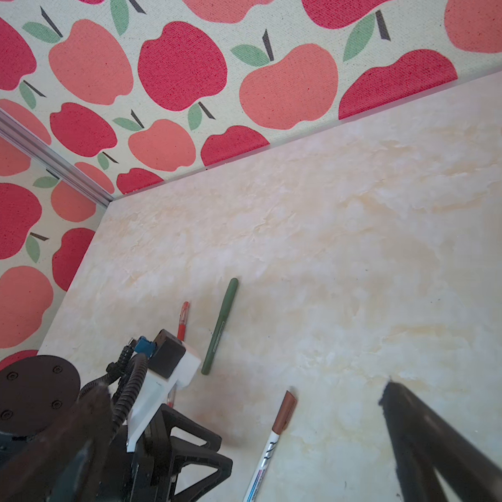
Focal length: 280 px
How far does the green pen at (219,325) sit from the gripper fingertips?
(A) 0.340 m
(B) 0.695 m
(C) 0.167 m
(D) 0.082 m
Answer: (A) 0.340 m
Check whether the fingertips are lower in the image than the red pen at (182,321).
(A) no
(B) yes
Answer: (B) yes
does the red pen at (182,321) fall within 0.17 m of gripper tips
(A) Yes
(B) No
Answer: (B) No
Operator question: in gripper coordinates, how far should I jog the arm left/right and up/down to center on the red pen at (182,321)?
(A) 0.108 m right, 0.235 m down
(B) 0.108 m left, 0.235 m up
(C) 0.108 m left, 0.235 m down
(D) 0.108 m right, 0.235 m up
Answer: (C) 0.108 m left, 0.235 m down
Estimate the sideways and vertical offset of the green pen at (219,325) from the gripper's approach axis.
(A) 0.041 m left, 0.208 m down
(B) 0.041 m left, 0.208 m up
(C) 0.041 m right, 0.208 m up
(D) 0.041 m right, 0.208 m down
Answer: (A) 0.041 m left, 0.208 m down
